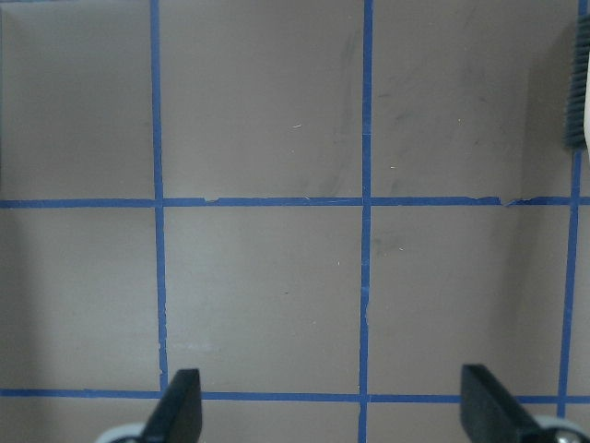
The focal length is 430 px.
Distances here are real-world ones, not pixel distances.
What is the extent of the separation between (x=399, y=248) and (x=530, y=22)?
0.947 feet

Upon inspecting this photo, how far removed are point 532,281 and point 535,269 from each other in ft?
0.047

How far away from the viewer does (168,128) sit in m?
0.499

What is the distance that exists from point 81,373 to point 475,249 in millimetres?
502

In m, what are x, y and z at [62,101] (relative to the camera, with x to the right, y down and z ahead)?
(-0.274, -0.142, 0.501)

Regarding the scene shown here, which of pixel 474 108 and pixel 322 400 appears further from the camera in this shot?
pixel 322 400

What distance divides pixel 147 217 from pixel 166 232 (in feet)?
0.095

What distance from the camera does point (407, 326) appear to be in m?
0.509

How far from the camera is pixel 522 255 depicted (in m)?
0.496

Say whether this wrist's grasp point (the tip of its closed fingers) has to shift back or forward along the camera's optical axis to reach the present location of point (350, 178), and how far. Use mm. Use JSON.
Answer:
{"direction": "forward", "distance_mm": 335}

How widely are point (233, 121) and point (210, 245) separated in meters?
0.147

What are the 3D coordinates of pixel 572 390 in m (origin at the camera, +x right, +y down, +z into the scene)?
(0.330, 0.201, 0.509)

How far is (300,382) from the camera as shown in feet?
1.711

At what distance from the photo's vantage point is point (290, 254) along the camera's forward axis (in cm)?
50.7

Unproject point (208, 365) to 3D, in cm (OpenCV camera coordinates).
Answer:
(-10.7, 17.5, 52.4)

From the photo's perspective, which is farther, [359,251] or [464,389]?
[359,251]

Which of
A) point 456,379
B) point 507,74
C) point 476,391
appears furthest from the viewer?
point 456,379

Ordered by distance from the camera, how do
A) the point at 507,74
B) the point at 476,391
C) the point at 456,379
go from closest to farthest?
the point at 476,391
the point at 507,74
the point at 456,379

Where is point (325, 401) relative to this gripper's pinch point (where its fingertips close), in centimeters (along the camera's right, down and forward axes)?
(2.4, 16.1, 36.2)

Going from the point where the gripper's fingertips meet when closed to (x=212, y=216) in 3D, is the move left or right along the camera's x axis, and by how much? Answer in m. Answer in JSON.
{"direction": "left", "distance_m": 0.111}

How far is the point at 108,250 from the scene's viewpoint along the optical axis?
1.691ft

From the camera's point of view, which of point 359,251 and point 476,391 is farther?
point 359,251

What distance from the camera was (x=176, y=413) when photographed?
0.384 feet

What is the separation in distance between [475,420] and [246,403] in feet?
1.443

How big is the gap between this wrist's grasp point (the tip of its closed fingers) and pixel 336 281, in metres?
0.349

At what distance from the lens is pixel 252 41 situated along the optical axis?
1.594ft

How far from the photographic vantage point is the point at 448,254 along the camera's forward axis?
1.638ft
